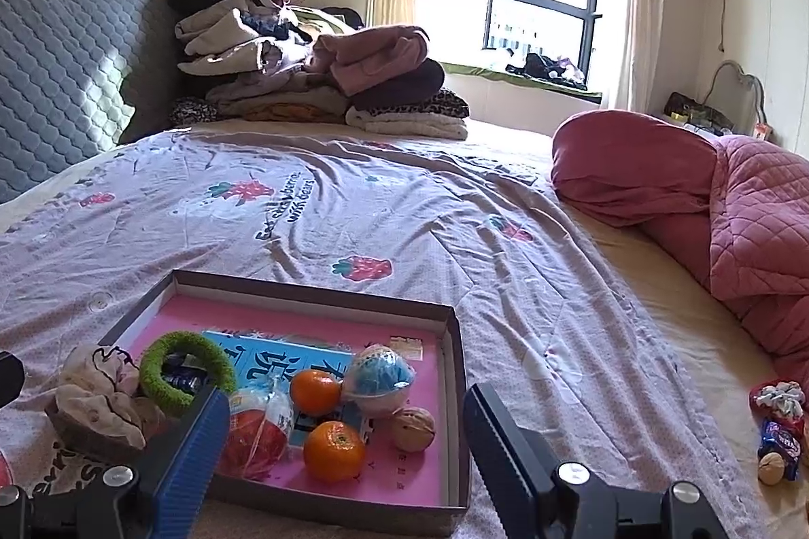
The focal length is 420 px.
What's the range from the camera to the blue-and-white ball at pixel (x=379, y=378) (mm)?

276 mm

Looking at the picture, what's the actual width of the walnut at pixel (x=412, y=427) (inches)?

1.3 in

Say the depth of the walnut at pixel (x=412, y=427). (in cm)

27.2 cm

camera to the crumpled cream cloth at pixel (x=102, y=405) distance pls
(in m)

0.231 m

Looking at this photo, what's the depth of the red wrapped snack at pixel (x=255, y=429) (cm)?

23.4 cm

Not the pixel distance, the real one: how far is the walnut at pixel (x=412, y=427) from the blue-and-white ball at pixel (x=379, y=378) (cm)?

4.2 cm

